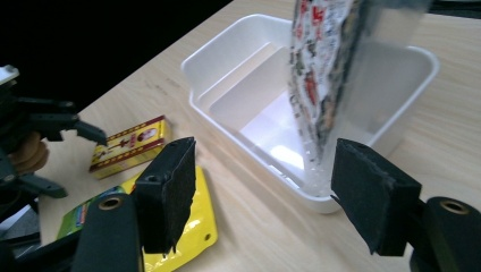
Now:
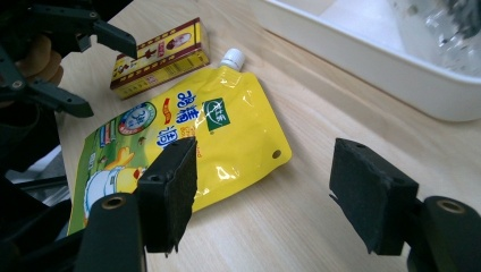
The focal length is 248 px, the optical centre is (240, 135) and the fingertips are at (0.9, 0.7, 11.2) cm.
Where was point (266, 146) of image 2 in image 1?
[201, 229]
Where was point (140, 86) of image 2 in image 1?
[114, 170]
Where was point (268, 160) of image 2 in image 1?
[201, 242]
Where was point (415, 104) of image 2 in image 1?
[299, 201]
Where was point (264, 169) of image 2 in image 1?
[198, 249]
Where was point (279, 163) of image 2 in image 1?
[208, 245]
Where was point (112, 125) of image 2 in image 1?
[88, 206]
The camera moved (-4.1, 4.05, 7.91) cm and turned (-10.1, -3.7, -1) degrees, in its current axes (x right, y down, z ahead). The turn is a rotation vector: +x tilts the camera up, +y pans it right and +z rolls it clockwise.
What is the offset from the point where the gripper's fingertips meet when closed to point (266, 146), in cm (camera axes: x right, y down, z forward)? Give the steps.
Same point in image 1: (201, 229)
Lens distortion: small
Corrected for the turn = (201, 229) rotated by (10.1, 3.7, 1) degrees = (218, 181)
Disparity in x = 218 - 266 = -48 px
Pixels from centre = 218 - 240 = -22 px
Depth = (focal length * move right - pixels from centre * move ahead) / disparity = (248 * (-4.1) - (-22) * 7.91) / (-48) = (-1016.8 - (-174.02)) / (-48) = -842.78 / (-48) = 17.6 cm
Right of the camera = (x - centre x) * depth / focal length = (266 - 240) * 17.6 / 248 = 1.8 cm
Down from the camera = (y - centre y) * depth / focal length = (146 - 135) * 17.6 / 248 = 0.8 cm
Offset = (right, down, depth) - fingertips = (1.8, 0.8, 17.6) - (0.9, 0.7, 11.2) = (0.9, 0.1, 6.4) cm
Between the fingers? no
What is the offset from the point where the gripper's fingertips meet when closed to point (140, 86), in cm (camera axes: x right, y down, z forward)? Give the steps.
Same point in image 1: (114, 170)
Lens distortion: small
Corrected for the turn = (114, 170) rotated by (10.1, 3.7, 1) degrees = (134, 124)
Disparity in y = 124 - 86 = 38 px
Pixels from centre = 124 - 135 = -11 px
Depth = (focal length * move down - pixels from centre * move ahead) / disparity = (248 * 4.05 - (-11) * 7.91) / 38 = (1004.4 - (-87.01)) / 38 = 1091.41 / 38 = 28.7 cm
Right of the camera = (x - centre x) * depth / focal length = (140 - 240) * 28.7 / 248 = -11.6 cm
Down from the camera = (y - centre y) * depth / focal length = (86 - 135) * 28.7 / 248 = -5.7 cm
Offset = (right, down, depth) - fingertips = (-11.6, -5.7, 28.7) - (0.9, 0.7, 11.2) = (-12.5, -6.4, 17.5) cm
Between the fingers? no
